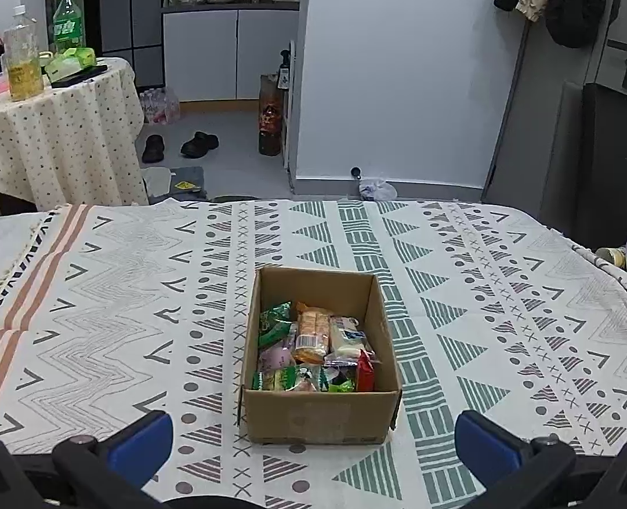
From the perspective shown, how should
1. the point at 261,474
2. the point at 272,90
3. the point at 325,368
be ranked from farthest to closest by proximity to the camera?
the point at 272,90, the point at 325,368, the point at 261,474

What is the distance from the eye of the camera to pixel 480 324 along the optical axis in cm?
63.0

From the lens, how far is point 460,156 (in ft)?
6.189

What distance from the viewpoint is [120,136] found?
3.314 feet

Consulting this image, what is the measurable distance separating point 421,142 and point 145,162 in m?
1.372

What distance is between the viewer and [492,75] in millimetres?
1655

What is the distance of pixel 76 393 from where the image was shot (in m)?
0.468

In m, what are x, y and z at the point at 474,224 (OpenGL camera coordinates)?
(0.339, 0.069, -0.868)

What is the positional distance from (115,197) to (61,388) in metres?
0.652

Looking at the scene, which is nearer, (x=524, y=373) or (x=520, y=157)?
(x=524, y=373)

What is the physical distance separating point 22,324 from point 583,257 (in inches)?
40.57

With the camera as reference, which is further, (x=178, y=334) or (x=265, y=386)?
(x=178, y=334)

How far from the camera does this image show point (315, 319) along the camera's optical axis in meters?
0.537

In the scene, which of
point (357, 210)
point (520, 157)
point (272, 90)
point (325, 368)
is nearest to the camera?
point (325, 368)

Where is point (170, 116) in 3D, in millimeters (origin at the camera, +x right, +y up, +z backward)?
(-900, 898, -2561)

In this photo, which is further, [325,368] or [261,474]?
[325,368]

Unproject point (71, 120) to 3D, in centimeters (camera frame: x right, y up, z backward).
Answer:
(-54.9, 32.5, -84.7)

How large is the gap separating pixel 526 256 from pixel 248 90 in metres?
2.427

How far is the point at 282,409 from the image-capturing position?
0.391m

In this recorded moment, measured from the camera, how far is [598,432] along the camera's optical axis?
0.451 m

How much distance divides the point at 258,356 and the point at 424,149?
5.142ft

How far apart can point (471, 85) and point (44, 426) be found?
6.141 ft

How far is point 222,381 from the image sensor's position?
1.661 ft
